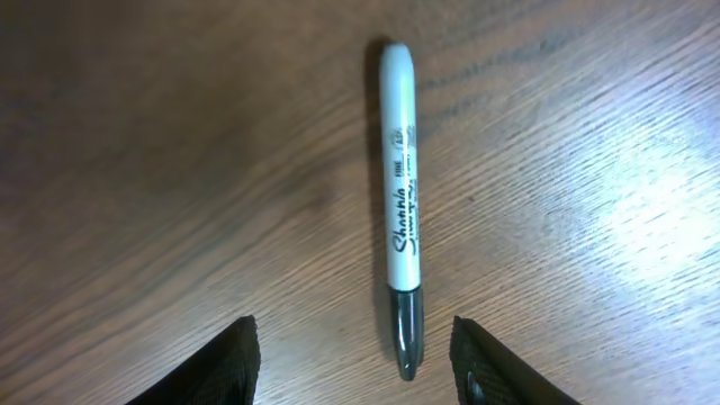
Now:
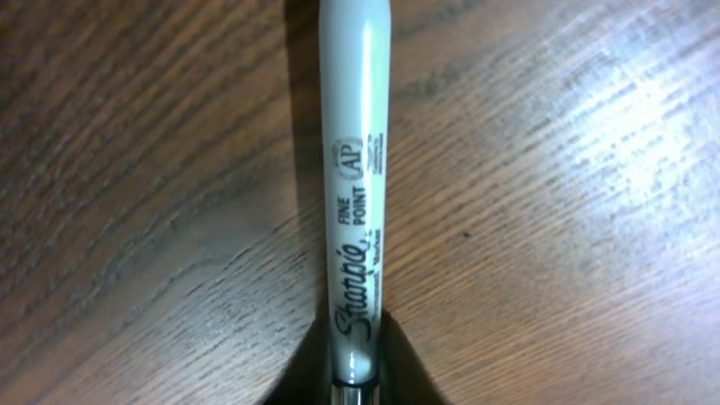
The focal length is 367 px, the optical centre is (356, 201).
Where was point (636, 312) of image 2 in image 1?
[581, 267]
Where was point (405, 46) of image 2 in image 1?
[443, 87]
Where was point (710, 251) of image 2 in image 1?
[623, 224]
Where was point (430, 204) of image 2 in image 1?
[450, 177]
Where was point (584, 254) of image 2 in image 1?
[544, 220]
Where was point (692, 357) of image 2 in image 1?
[624, 308]
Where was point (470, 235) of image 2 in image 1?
[473, 200]
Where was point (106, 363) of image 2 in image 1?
[228, 276]
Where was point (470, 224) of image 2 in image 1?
[474, 192]
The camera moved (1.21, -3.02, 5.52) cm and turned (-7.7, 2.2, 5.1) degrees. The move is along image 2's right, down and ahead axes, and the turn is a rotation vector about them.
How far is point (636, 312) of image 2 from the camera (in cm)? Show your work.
In image 1: (581, 267)
Lens distortion: small
Corrected for the turn = (581, 267) rotated by (7.7, -2.2, -5.1) degrees = (562, 197)
Disparity in y = 197 − 312 = -115 px
Pixels from centre = 197 − 201 = -4 px
Depth = (focal length × move down − pixels from centre × move ahead) / disparity = (367 × (-3.02) − (-4) × 5.52) / (-115) = (-1108.34 − (-22.08)) / (-115) = -1086.26 / (-115) = 9.4 cm
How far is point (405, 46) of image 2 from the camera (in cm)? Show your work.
In image 1: (443, 87)
Lens distortion: small
Corrected for the turn = (443, 87) rotated by (7.7, -2.2, -5.1) degrees = (419, 24)
Disparity in y = 24 − 46 = -22 px
Pixels from centre = 24 − 201 = -177 px
Depth = (focal length × move down − pixels from centre × move ahead) / disparity = (367 × (-3.02) − (-177) × 5.52) / (-22) = (-1108.34 − (-977.04)) / (-22) = -131.3 / (-22) = 6.0 cm
